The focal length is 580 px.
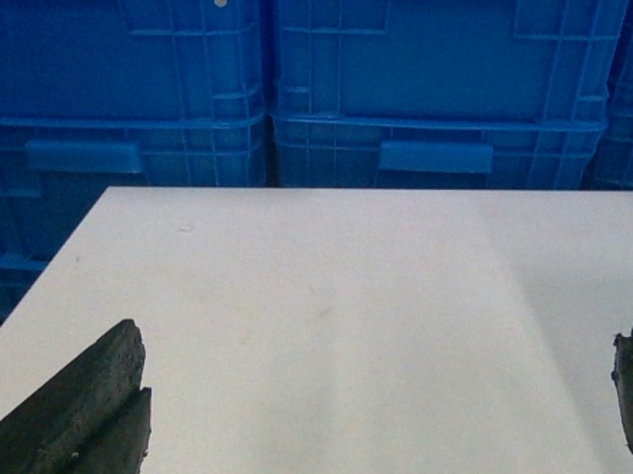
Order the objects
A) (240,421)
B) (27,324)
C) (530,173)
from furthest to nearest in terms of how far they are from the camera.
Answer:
(530,173)
(27,324)
(240,421)

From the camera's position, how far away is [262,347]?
0.362 meters

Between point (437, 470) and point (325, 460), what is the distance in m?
0.056

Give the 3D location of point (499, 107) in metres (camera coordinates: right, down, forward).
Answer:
(0.168, -0.119, 0.519)

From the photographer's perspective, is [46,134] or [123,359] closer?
[123,359]

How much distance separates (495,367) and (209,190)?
30.1 cm

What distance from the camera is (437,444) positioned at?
298mm

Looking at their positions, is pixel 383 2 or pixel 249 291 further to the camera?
pixel 383 2

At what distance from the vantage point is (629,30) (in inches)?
20.40

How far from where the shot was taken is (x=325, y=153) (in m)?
0.553

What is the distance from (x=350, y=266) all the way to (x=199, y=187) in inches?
7.14

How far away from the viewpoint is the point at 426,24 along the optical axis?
480 mm

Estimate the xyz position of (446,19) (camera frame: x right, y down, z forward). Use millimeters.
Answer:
(110, -185, 476)

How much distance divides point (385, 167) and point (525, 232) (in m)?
0.142

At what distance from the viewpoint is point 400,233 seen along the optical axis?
469 mm

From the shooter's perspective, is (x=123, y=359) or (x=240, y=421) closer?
(x=123, y=359)

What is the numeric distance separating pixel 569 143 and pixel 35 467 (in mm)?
544

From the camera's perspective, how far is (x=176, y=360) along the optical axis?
1.161 feet

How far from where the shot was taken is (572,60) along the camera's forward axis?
0.491 m

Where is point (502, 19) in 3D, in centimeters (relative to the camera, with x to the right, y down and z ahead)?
(15.7, -18.4, 47.3)

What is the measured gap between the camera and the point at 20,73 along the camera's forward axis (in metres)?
0.494

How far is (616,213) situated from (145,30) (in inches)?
16.80

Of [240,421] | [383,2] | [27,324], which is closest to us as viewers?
[240,421]
